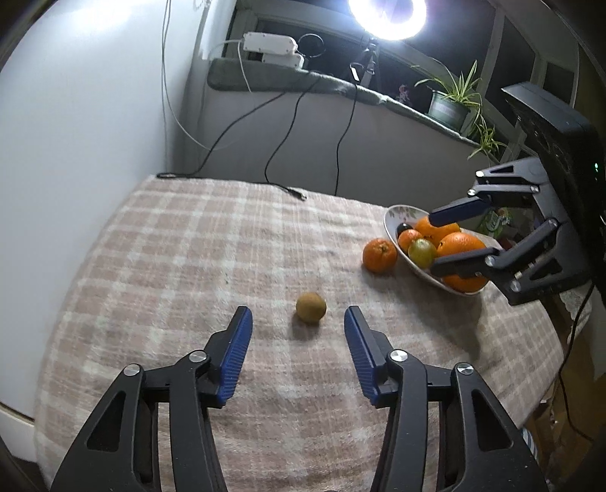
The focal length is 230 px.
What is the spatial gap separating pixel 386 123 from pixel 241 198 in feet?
1.55

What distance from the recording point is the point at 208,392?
0.06 metres

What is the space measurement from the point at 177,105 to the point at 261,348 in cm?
50.4

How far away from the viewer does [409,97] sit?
3.391 ft

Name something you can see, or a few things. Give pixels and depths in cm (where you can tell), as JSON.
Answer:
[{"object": "green-yellow fruit", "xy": [421, 251], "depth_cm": 23.1}, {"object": "white floral bowl", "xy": [392, 219], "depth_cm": 30.8}, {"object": "ring light", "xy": [382, 17]}, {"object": "mandarin", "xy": [379, 255], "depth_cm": 24.0}, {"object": "pink-and-white checked cloth", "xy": [189, 265], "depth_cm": 20.0}, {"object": "small brown kiwi-like fruit", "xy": [311, 307], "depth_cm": 18.2}]

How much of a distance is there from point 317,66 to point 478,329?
5.757 feet

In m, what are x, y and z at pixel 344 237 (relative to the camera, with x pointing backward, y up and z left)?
(-0.292, 0.018, -0.058)

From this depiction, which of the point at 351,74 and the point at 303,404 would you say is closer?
the point at 303,404

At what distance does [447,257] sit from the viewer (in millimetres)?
145

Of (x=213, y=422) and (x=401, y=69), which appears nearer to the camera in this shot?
(x=213, y=422)

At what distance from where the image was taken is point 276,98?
43.8 cm

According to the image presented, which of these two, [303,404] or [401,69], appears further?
[401,69]

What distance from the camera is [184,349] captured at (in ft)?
0.47

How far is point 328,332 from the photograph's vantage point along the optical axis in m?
0.19

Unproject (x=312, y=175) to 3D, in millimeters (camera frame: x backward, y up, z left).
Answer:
(-617, 211, -38)

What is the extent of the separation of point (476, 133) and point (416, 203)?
0.34 metres

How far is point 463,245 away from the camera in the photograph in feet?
0.67

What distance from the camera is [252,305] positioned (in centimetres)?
18.8
